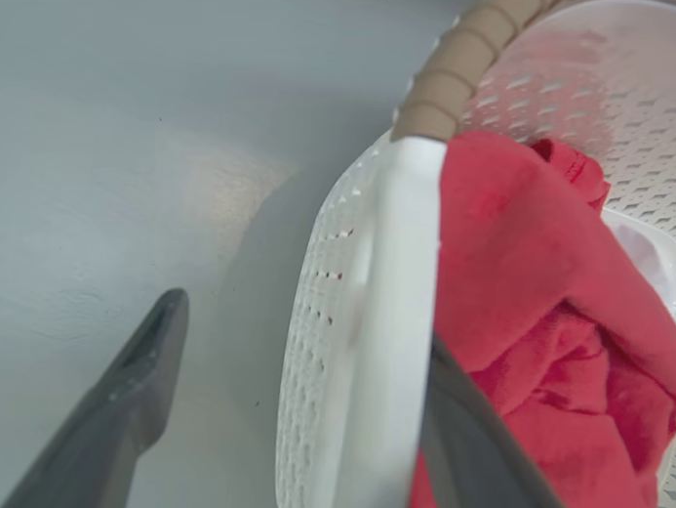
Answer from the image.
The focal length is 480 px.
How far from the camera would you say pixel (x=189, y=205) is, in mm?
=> I'd estimate 221 mm.
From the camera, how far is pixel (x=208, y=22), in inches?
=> The depth is 8.8 in.
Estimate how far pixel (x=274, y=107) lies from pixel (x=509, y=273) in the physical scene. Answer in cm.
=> roughly 15.9 cm
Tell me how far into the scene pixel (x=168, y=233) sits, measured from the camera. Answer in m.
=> Looks like 0.218 m.
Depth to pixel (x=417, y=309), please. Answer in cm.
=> Its depth is about 7.2 cm.
